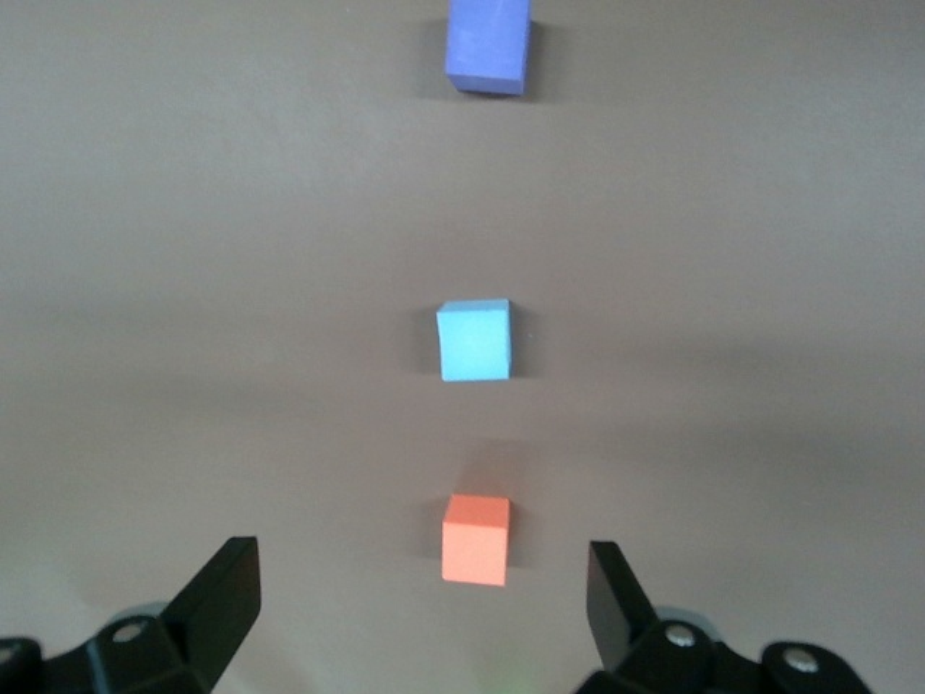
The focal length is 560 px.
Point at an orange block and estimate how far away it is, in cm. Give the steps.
Position in the image: (477, 538)
Edge pixels: (472, 583), (477, 496)
Span in pixels = sqrt((477 - 472)^2 + (583 - 496)^2) = 87 px
Physical span: about 8.4 cm
Distance = focal length * physical span / span in pixels = 560 * 8.4 / 87 = 54.1 cm
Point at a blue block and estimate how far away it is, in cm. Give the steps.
Position in the image: (474, 339)
Edge pixels: (439, 342), (511, 339)
Span in pixels = sqrt((511 - 439)^2 + (342 - 339)^2) = 72 px
Physical span: about 6.3 cm
Distance = focal length * physical span / span in pixels = 560 * 6.3 / 72 = 49.0 cm
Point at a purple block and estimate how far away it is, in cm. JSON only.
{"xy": [489, 45], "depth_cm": 42.5}
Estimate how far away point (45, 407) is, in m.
0.623
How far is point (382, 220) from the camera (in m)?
0.529
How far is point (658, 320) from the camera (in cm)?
52.2
